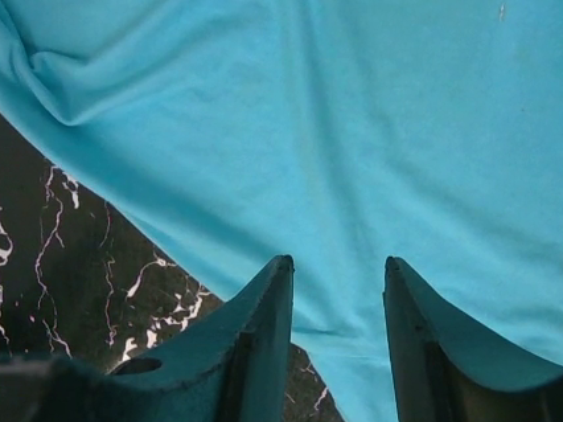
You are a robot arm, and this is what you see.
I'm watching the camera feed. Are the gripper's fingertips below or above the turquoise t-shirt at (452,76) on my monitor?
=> Below
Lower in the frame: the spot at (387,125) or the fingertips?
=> The fingertips
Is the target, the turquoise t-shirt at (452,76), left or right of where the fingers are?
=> Right
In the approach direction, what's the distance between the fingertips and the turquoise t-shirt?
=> Approximately 14.2 cm
